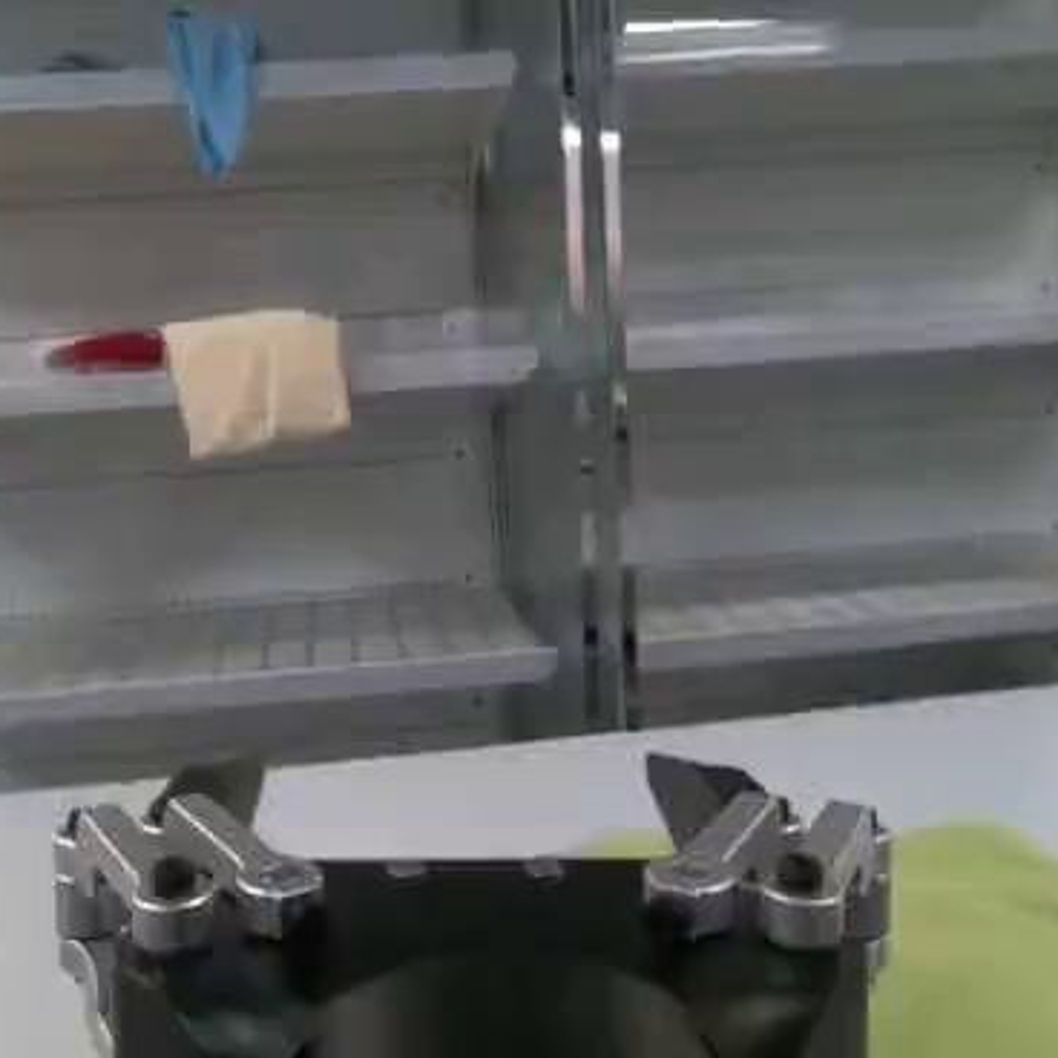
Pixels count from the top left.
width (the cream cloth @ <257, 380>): 19 centimeters
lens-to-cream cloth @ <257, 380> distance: 109 centimeters
